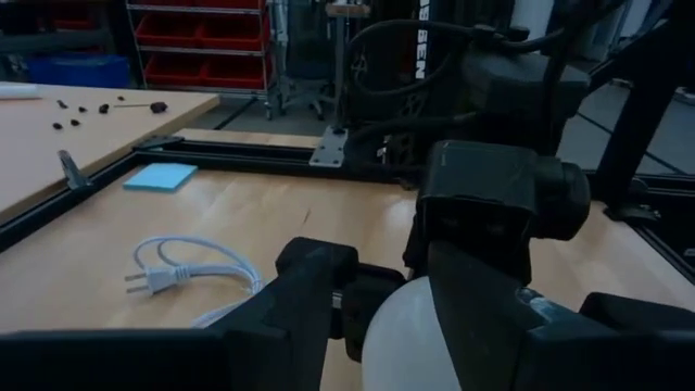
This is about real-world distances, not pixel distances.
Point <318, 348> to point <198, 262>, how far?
31.7 centimetres

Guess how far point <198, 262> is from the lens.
36.1 centimetres

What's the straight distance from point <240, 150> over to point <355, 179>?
20.0 centimetres

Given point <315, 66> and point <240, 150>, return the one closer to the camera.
point <240, 150>

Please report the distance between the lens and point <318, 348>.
8.2 centimetres

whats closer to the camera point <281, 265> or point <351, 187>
point <281, 265>

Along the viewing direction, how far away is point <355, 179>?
53.6 centimetres

